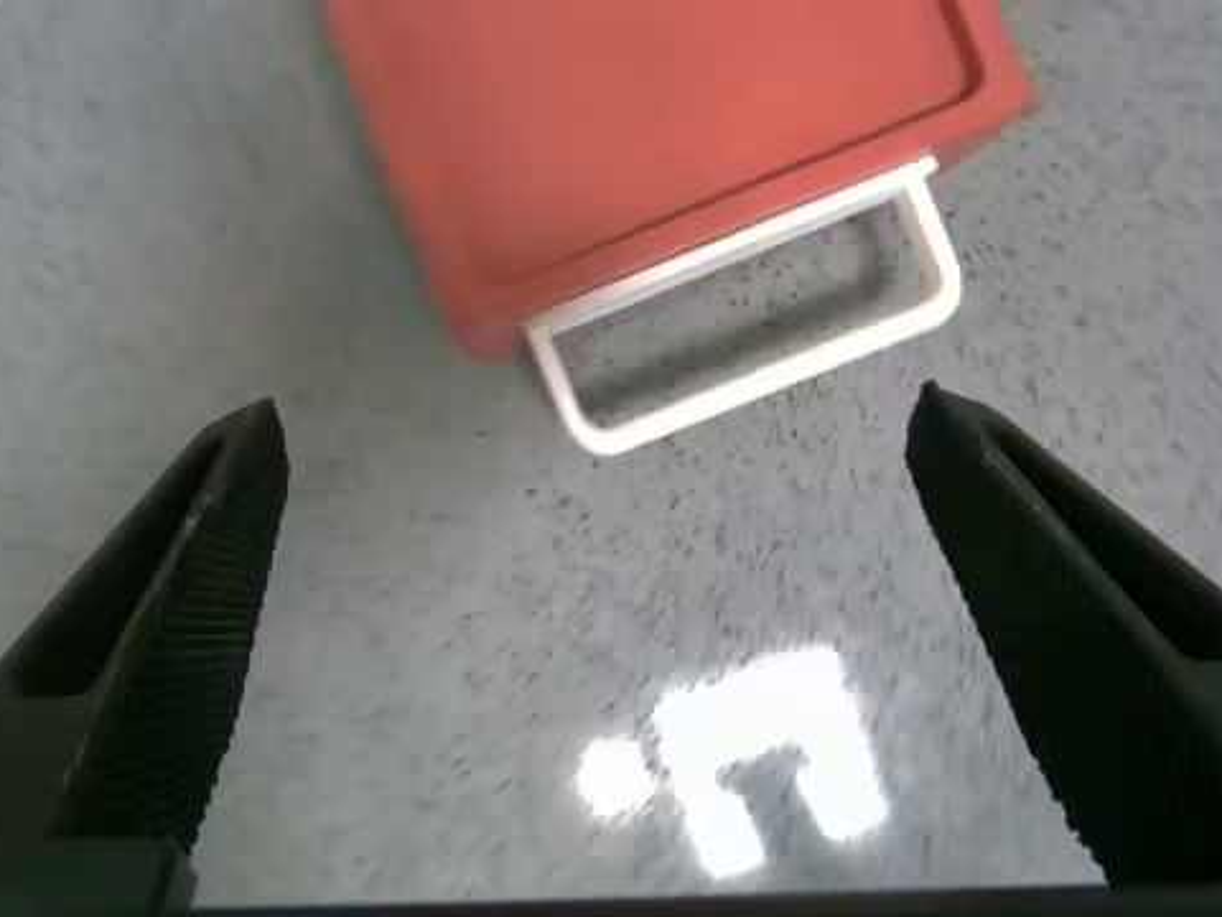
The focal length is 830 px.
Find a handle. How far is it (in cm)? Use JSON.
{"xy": [899, 182], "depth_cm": 27.1}
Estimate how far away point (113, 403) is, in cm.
33.6
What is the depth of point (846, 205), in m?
0.269
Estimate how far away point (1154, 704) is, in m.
0.070
